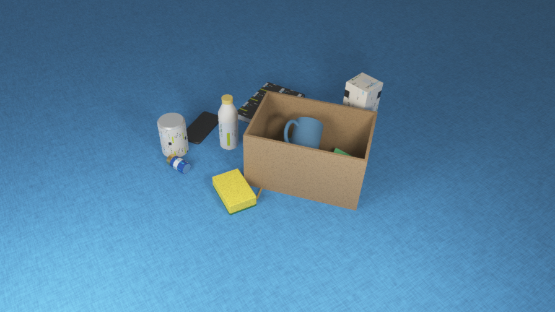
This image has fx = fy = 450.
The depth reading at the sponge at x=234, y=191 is 1.13 meters.
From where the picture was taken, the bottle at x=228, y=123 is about 1.24 meters away.
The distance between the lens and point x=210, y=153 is 1.29 meters.
